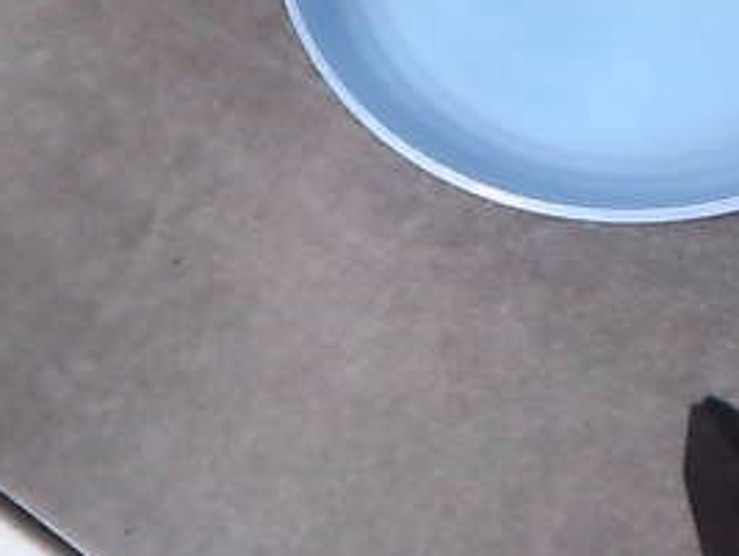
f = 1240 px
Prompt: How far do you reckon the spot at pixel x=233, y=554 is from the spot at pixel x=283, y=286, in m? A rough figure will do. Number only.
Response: 0.07

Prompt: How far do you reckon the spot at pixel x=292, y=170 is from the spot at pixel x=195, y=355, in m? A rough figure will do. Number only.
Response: 0.06

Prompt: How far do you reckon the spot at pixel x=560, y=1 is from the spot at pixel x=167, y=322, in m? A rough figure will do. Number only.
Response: 0.14

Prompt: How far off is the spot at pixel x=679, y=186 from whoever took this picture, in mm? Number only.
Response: 303

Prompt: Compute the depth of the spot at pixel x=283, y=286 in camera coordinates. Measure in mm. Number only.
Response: 346

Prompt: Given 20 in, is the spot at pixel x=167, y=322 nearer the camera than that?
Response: yep

